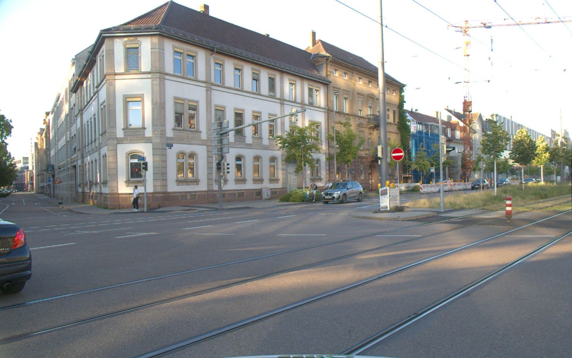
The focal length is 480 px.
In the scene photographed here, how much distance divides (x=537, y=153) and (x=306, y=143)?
20.1 meters

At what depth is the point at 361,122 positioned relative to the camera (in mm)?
60837

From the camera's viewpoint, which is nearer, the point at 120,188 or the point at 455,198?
the point at 455,198

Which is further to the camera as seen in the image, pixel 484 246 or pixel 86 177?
pixel 86 177

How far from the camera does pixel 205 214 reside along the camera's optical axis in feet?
90.8

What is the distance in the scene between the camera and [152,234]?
15.9 meters

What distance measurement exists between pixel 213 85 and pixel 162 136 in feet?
22.9

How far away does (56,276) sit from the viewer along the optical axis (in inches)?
331

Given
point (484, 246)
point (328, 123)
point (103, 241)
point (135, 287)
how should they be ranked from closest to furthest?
1. point (135, 287)
2. point (484, 246)
3. point (103, 241)
4. point (328, 123)

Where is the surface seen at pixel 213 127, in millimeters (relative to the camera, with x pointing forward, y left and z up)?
(34801, 5592, 3343)

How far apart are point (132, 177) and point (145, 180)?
3.33 metres

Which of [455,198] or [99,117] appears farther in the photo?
[99,117]

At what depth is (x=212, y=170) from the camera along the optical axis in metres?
38.8

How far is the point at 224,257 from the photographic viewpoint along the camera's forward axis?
9978 mm

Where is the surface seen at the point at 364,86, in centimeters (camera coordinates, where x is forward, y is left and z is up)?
(6182, -953, 1102)

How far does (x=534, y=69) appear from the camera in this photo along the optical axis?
19.8 meters

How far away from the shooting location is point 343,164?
56723 mm

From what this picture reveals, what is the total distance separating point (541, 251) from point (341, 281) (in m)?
4.98

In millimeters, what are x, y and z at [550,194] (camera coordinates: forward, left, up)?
(38239, -20634, -1359)

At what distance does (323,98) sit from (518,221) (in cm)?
3878

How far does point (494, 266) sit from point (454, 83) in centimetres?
1551

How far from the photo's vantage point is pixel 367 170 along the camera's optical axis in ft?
202

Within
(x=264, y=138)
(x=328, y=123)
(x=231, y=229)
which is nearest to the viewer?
(x=231, y=229)
